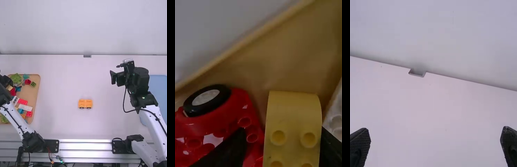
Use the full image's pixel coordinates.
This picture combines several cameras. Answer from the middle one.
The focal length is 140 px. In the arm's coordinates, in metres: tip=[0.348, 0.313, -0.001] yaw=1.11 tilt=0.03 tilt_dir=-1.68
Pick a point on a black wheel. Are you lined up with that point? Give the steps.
Black wheel: at (206, 100)
Spot straight below the gripper: (279, 134)
Error right in the image ≈ -0.041 m
Error up in the image ≈ 0.032 m
Image right, in the arm's axes = (cos(yaw), sin(yaw)) = (cos(1.11), sin(1.11)) = (0.445, 0.896)
Image up, in the arm's axes = (-sin(yaw), cos(yaw)) = (-0.896, 0.445)
Move = error right * image right + error up * image up = -0.041 * (0.445, 0.896) + 0.032 * (-0.896, 0.445) = (-0.047, -0.022) m
New position = tip + move = (0.348, 0.313) + (-0.047, -0.022) = (0.301, 0.291) m
Distance to move = sqrt((-0.047)^2 + (-0.022)^2) = 0.052 m
Lined up (within 0.02 m)? 0.052 >= 0.02, so no
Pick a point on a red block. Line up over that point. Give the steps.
Red block: at (231, 111)
Spot straight below the gripper: (279, 134)
Error right in the image ≈ -0.027 m
Error up in the image ≈ 0.026 m
Image right, in the arm's axes = (cos(yaw), sin(yaw)) = (cos(1.11), sin(1.11)) = (0.445, 0.896)
Image up, in the arm's axes = (-sin(yaw), cos(yaw)) = (-0.896, 0.445)
Move = error right * image right + error up * image up = -0.027 * (0.445, 0.896) + 0.026 * (-0.896, 0.445) = (-0.035, -0.013) m
New position = tip + move = (0.348, 0.313) + (-0.035, -0.013) = (0.313, 0.300) m
Distance to move = sqrt((-0.035)^2 + (-0.013)^2) = 0.037 m
Lined up before moving (within 0.02 m)? 0.037 >= 0.02, so no
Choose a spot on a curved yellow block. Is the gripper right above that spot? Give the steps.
Curved yellow block: at (293, 108)
Spot straight below the gripper: (279, 134)
Error right in the image ≈ 0.008 m
Error up in the image ≈ 0.026 m
Image right, in the arm's axes = (cos(yaw), sin(yaw)) = (cos(1.11), sin(1.11)) = (0.445, 0.896)
Image up, in the arm's axes = (-sin(yaw), cos(yaw)) = (-0.896, 0.445)
Move = error right * image right + error up * image up = 0.008 * (0.445, 0.896) + 0.026 * (-0.896, 0.445) = (-0.020, 0.019) m
New position = tip + move = (0.348, 0.313) + (-0.020, 0.019) = (0.328, 0.332) m
Distance to move = sqrt((-0.020)^2 + 0.019^2) = 0.028 m
Lined up (within 0.02 m)? 0.028 >= 0.02, so no
